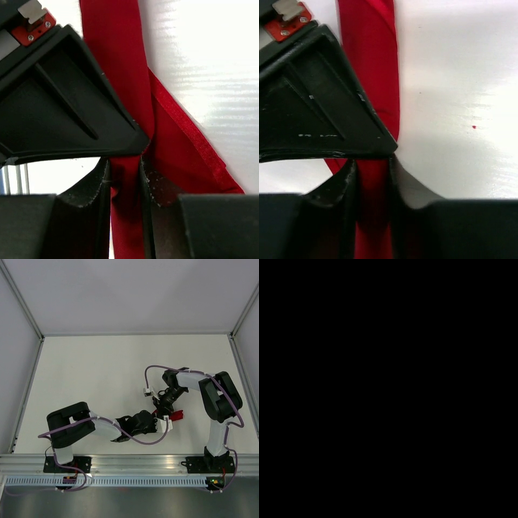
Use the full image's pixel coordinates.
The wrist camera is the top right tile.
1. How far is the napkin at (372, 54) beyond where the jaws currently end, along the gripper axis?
57 mm forward.
